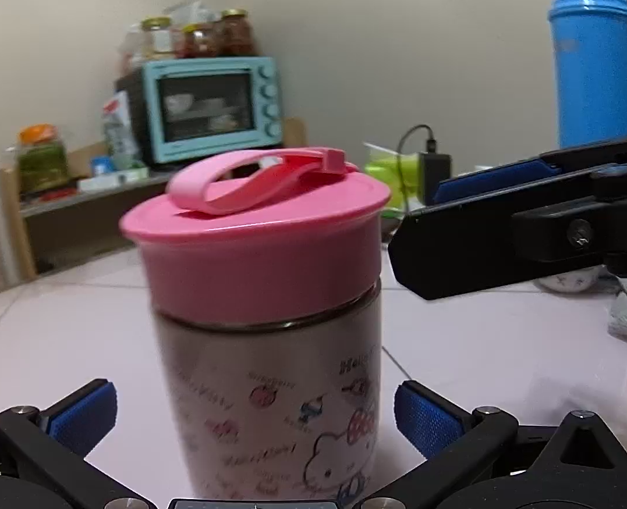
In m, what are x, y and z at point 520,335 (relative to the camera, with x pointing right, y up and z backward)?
(0.175, -0.064, -0.333)

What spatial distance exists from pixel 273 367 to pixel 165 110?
1.145 metres

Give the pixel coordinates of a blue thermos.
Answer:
[603,57]

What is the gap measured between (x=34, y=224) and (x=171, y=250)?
123.1cm

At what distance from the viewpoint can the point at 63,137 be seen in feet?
3.736

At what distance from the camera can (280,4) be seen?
4.077 feet

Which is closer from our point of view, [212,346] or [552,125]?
[212,346]

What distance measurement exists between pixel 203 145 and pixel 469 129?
2.394 ft

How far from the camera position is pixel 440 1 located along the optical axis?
92.5cm

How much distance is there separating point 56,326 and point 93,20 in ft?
3.929

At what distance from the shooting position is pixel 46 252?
3.725 ft

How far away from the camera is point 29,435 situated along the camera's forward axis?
0.240 feet

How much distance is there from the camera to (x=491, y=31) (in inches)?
34.30

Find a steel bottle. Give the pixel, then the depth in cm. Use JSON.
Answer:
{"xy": [277, 394], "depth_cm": 13.4}

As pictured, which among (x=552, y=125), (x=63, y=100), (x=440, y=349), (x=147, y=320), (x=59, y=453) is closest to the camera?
(x=59, y=453)

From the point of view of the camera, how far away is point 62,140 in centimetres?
113.8

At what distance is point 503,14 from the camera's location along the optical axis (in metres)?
0.834

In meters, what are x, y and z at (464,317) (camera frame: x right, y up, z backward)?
(0.135, -0.053, -0.369)

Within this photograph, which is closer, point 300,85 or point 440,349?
point 440,349
